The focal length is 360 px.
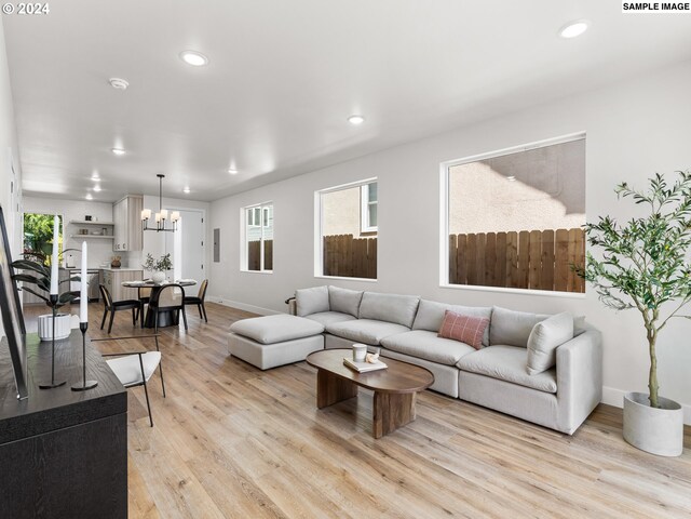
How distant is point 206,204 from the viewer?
895 centimetres

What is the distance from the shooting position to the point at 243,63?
2625 mm

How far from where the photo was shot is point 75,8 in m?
2.05

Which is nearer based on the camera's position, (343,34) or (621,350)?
(343,34)

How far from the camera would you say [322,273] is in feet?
19.6

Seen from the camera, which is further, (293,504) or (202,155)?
(202,155)

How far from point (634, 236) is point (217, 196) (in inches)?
302

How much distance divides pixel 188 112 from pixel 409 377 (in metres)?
3.21

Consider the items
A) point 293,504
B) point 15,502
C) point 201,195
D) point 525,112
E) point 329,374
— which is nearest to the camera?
point 15,502

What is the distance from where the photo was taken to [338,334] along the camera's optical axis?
13.9 feet

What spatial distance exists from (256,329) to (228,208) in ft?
16.3

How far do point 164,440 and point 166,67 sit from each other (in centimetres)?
268

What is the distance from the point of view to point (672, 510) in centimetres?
180

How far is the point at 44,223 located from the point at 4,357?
9.18 m

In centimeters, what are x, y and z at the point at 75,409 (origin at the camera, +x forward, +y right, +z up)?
(100, -76, -42)

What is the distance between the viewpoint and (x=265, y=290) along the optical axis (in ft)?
23.3

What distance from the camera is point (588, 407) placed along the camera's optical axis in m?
2.77

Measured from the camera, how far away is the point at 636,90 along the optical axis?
9.36 feet

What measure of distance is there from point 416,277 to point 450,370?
4.79ft

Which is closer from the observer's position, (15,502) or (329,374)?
(15,502)

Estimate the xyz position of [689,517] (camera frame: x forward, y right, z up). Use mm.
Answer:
(1761, 1691, -1266)

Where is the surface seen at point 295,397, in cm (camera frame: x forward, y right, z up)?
(318, -45, -122)

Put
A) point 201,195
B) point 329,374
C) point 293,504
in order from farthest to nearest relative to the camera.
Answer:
point 201,195 → point 329,374 → point 293,504
